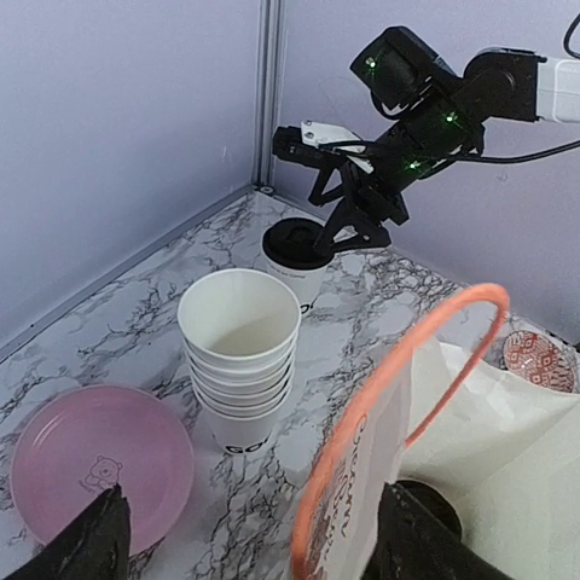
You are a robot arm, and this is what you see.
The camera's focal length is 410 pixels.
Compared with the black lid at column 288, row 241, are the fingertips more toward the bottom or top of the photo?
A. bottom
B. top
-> A
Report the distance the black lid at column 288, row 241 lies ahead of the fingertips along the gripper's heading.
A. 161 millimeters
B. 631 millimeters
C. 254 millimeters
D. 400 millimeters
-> D
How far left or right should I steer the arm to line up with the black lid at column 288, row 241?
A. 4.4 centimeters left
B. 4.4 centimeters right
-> B
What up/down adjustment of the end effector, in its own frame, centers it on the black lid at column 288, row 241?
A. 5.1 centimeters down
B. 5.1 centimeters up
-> A
